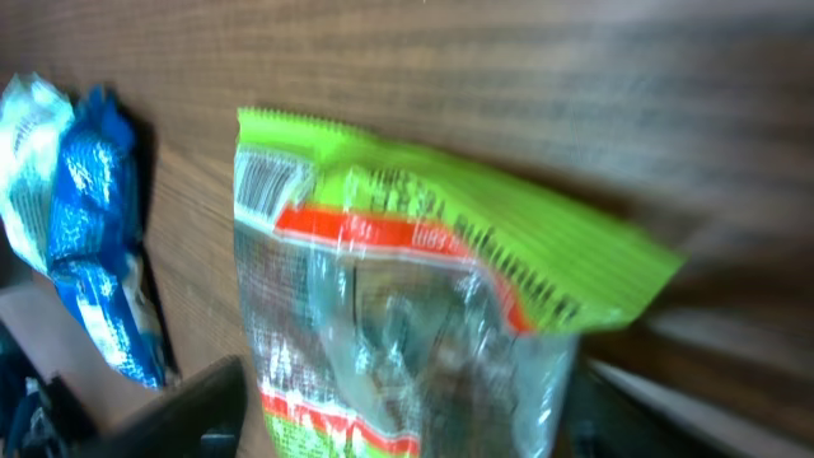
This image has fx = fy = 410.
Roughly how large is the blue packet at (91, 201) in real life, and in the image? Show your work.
True size ~ 15.6 cm
Endpoints: (78, 108), (115, 368)
Size in the image = sqrt((115 - 78)**2 + (368 - 108)**2) = 263 px
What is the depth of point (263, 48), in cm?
14.4
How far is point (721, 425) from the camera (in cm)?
8.8
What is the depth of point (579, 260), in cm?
8.0
